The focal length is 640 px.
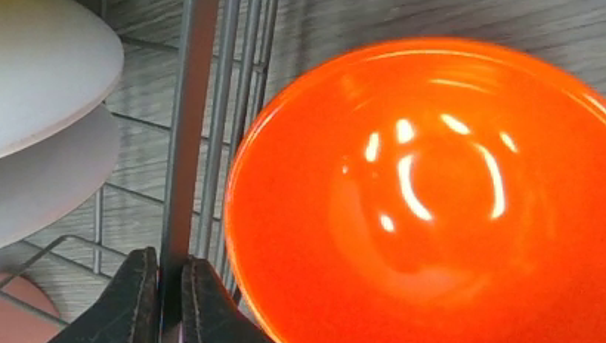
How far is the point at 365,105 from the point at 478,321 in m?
0.075

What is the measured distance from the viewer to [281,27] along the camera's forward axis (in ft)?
0.741

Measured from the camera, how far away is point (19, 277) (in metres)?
0.309

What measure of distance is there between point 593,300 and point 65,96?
0.483ft

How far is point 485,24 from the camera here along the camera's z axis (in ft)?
0.680

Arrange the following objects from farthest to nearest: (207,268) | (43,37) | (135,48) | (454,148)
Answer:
(135,48), (454,148), (43,37), (207,268)

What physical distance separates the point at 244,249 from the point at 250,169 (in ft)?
0.081

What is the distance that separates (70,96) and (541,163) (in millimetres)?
133

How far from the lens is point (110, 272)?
0.963 ft

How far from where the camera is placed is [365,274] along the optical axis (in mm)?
216

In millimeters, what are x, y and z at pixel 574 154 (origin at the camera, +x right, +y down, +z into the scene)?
(71, -4, 187)

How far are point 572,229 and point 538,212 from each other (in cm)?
1.1

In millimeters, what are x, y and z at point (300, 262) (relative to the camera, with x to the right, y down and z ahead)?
(-1, 29, 206)

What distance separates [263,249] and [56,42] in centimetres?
8.6

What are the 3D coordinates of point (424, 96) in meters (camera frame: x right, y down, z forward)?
(0.035, -0.022, 0.204)

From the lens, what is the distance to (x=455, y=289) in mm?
213

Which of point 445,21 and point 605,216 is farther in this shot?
point 445,21

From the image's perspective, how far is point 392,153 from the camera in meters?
0.211

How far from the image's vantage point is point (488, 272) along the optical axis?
210 millimetres

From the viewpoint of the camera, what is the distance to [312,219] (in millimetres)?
211

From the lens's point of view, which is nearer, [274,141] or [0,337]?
[274,141]

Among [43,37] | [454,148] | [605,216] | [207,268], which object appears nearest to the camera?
[207,268]

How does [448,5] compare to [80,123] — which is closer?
[80,123]
